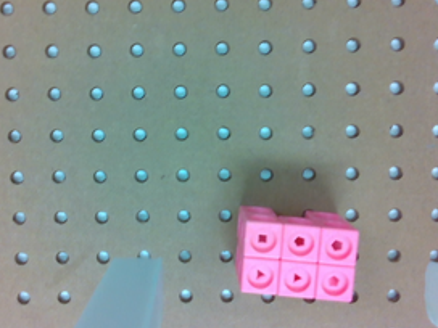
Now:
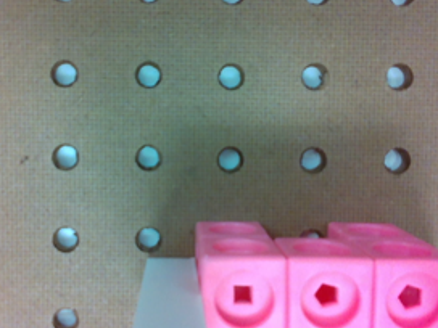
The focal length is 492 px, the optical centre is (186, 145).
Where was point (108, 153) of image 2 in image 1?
[204, 173]
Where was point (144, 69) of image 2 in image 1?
[221, 130]
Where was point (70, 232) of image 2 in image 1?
[185, 212]
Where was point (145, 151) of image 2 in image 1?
[223, 171]
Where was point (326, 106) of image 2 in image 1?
[315, 147]
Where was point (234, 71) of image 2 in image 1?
[267, 129]
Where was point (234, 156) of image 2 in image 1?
[268, 173]
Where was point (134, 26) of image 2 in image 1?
[216, 109]
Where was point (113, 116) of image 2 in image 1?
[206, 154]
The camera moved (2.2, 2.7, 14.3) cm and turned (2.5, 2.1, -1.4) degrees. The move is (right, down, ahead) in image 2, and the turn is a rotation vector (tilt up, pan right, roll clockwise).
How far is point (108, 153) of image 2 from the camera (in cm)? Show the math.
In image 1: (204, 173)
Lens distortion: small
Without the rotation = (204, 173) rotated by (-2.5, -2.1, 1.4) degrees = (185, 195)
Disparity in x = 185 - 108 = 77 px
Pixels from centre = 185 - 186 = -1 px
Depth = (focal length * move right - pixels from centre * move ahead) / disparity = (492 * 2.2 - (-1) * 14.3) / 77 = (1082.4 - (-14.3)) / 77 = 1096.7 / 77 = 14.2 cm
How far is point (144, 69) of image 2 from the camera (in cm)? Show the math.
In image 1: (221, 130)
Lens distortion: small
Without the rotation = (221, 130) rotated by (-2.5, -2.1, 1.4) degrees = (203, 152)
Disparity in y = 152 - 69 = 83 px
Pixels from centre = 152 - 145 = 7 px
Depth = (focal length * move down - pixels from centre * move ahead) / disparity = (492 * 2.7 - 7 * 14.3) / 83 = (1328.4 - 100.1) / 83 = 1228.3 / 83 = 14.8 cm
